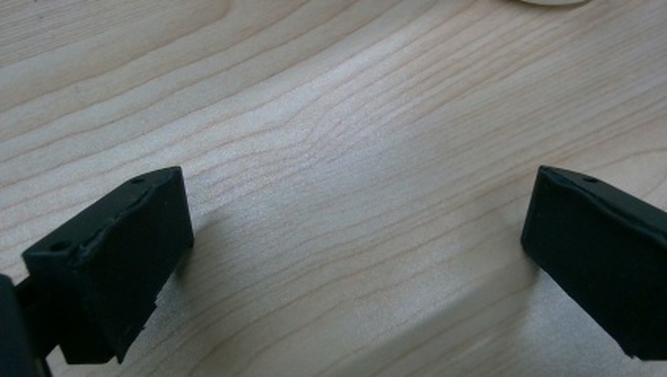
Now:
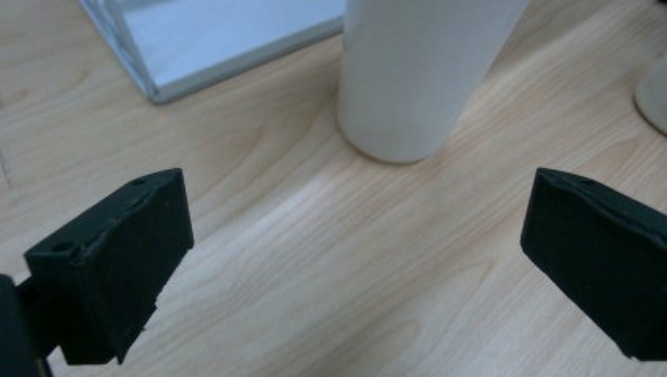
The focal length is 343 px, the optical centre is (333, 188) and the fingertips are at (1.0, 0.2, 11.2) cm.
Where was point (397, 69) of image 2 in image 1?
out of view
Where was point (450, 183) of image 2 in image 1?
[622, 38]
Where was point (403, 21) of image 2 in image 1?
out of view
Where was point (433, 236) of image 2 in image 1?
[593, 105]
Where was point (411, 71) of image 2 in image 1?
out of view
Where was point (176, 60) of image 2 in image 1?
out of view
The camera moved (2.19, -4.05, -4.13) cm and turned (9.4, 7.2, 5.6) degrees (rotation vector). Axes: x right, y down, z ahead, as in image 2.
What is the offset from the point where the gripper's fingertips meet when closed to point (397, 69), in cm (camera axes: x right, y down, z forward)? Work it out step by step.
In image 1: out of view, so can't triangulate
Estimated depth: about 14.2 cm
Right of the camera = (x - centre x) * depth / focal length = (397 - 333) * 14.2 / 343 = 2.6 cm
Down from the camera = (y - centre y) * depth / focal length = (69 - 188) * 14.2 / 343 = -4.9 cm
From the fingertips = (right, down, depth) - fingertips = (2.6, -4.9, 14.2) - (1.0, 0.2, 11.2) = (1.6, -5.1, 3.0) cm
Between the fingers? no
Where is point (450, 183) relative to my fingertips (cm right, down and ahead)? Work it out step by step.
In image 1: (622, 38)
Lens distortion: small
With the camera's turn undone = (622, 38) rotated by (-9.4, -7.2, -5.6) degrees = (531, 89)
Parallax in y = 89 - 183 = -94 px
Pixels from centre = 89 - 188 = -99 px
Depth = (focal length * move down - pixels from centre * move ahead) / parallax = (343 * (-4.05) - (-99) * (-4.13)) / (-94) = (-1389.15 - 408.87) / (-94) = -1798.02 / (-94) = 19.1 cm
Right of the camera = (x - centre x) * depth / focal length = (450 - 333) * 19.1 / 343 = 6.5 cm
Down from the camera = (y - centre y) * depth / focal length = (183 - 188) * 19.1 / 343 = -0.3 cm
From the fingertips = (right, down, depth) - fingertips = (6.5, -0.3, 19.1) - (1.0, 0.2, 11.2) = (5.5, -0.5, 7.9) cm
Between the fingers? no
